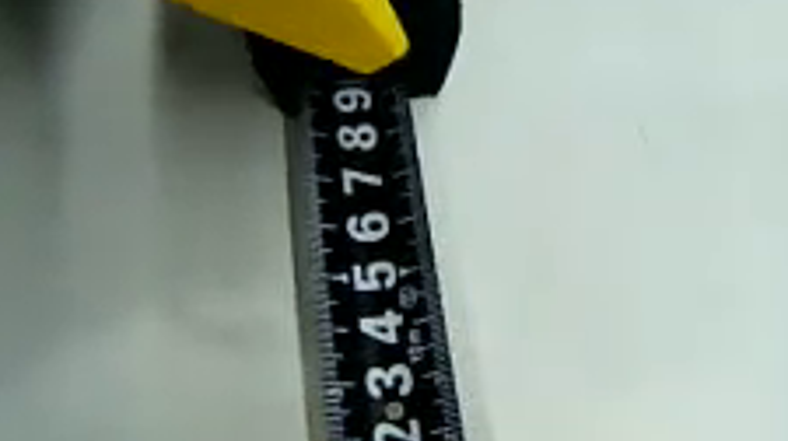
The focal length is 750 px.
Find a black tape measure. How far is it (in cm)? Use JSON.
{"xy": [386, 411], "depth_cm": 12.3}
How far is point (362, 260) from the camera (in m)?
0.140
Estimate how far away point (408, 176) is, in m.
0.149
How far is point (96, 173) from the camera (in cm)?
16.4
